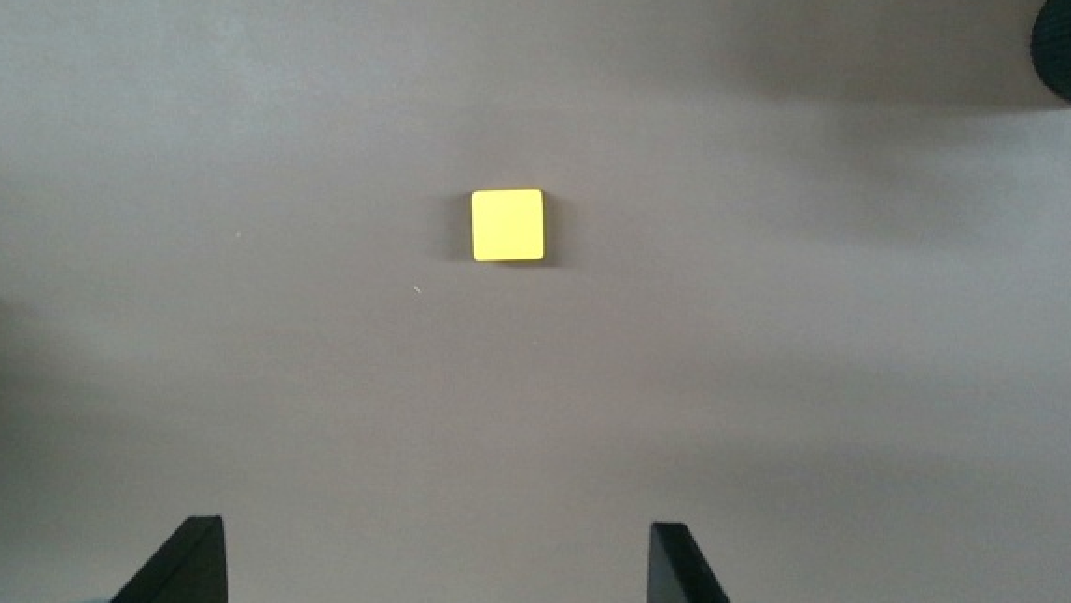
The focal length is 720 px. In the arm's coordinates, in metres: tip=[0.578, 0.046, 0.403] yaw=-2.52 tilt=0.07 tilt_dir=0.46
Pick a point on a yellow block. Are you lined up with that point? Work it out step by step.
Yellow block: at (506, 217)
Where the gripper would land: (511, 298)
Gap right in the image ≈ -0.001 m
Gap up in the image ≈ 0.064 m
Image right, in the arm's axes = (cos(yaw), sin(yaw)) = (cos(-2.52), sin(-2.52)) = (-0.813, -0.582)
Image up, in the arm's axes = (-sin(yaw), cos(yaw)) = (0.582, -0.813)
Move = gap right × image right + gap up × image up = -0.001 × (-0.813, -0.582) + 0.064 × (0.582, -0.813) = (0.038, -0.051) m
Target = tip + move = (0.578, 0.046) + (0.038, -0.051) = (0.616, -0.005) m
Distance to move = √(0.038² + (-0.051)²) = 0.064 m
Lined up (within 0.02 m)? 0.064 ≥ 0.02, so no
